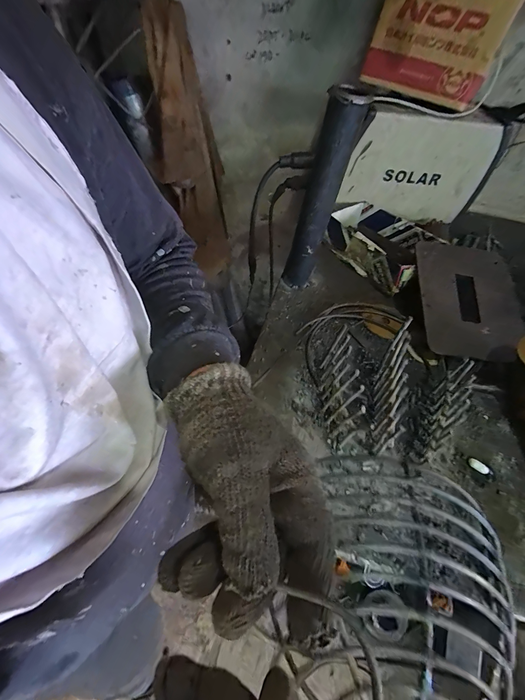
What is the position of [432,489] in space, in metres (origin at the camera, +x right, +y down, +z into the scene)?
(0.215, 0.176, 0.377)

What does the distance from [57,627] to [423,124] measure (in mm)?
868

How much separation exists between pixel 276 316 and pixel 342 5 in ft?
2.046

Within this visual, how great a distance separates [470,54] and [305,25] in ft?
1.181

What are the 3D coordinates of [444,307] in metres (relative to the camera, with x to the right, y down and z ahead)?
(0.320, -0.075, 0.526)

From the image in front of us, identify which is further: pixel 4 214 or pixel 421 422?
pixel 421 422

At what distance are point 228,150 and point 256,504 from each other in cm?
107.8

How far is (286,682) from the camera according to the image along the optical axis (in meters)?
0.142

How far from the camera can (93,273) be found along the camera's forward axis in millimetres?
182

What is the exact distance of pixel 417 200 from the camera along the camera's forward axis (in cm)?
70.0

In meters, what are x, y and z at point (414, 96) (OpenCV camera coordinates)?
(0.288, -0.481, 0.568)

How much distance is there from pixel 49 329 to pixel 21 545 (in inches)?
4.75

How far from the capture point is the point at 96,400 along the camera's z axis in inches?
8.13

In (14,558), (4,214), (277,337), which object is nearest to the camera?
(4,214)

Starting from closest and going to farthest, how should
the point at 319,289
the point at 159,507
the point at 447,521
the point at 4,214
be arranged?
the point at 4,214 → the point at 159,507 → the point at 447,521 → the point at 319,289

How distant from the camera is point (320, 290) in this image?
598 mm

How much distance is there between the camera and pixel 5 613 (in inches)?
5.78

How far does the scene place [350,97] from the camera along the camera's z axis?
0.348 m

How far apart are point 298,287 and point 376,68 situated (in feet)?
1.519

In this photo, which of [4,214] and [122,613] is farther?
[122,613]

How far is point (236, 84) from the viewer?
2.675ft

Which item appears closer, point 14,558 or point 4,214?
point 4,214

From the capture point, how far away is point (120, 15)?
2.055ft
